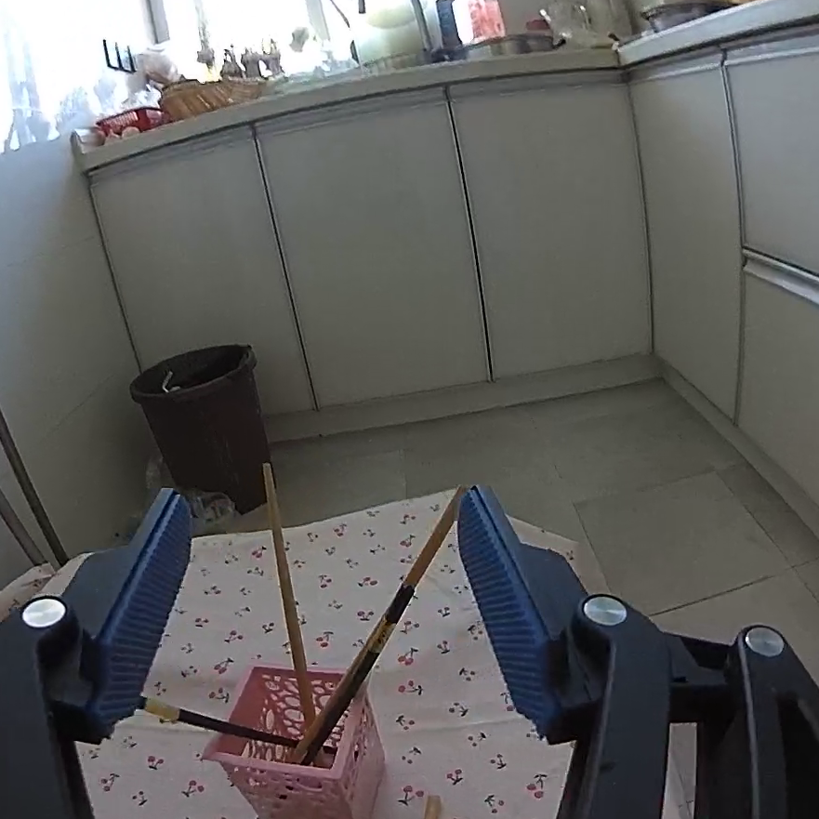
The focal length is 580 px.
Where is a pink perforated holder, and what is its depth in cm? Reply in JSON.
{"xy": [287, 795], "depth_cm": 25.6}
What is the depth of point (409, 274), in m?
1.200
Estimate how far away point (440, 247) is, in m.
1.173
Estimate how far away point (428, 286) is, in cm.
120.6
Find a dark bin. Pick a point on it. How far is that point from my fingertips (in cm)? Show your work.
Where the fingertips would meet: pixel (331, 516), depth ≈ 12.9 cm
Dark bin: pixel (199, 401), depth ≈ 102.5 cm
Ahead = object depth − fingertip depth = 102.5 − 12.9 = 89.6 cm
Right of the fingertips ≈ -23.2 cm
Down from the fingertips ≈ 4.0 cm
Straight-line distance = √(ahead² + right² + down²) = √(89.6² + (-23.2)² + 4.0²) = 92.6 cm
